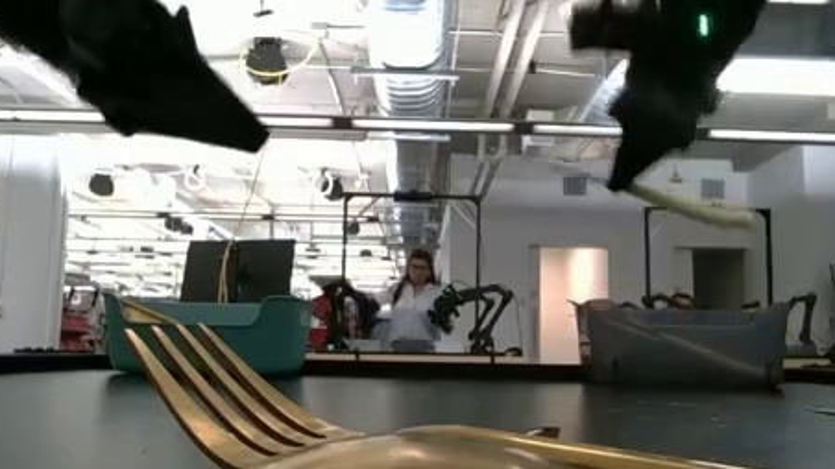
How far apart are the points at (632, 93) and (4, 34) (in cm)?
34.4
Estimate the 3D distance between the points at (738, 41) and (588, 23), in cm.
9.3
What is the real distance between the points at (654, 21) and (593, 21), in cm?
3.7
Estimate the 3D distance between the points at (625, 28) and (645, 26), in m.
0.013
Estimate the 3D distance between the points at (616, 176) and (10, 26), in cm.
38.5
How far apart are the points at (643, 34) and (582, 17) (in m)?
0.040
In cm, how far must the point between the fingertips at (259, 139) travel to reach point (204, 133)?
3.5
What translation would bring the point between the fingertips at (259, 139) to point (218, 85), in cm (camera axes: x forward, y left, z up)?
-3.7, 1.2, 2.1
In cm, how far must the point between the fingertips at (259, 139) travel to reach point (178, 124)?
5.0
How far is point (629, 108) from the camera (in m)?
0.346
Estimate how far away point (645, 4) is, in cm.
38.0
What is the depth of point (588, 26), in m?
0.382
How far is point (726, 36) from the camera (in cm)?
36.8
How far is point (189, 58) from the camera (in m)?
0.323
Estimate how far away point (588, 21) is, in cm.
38.0
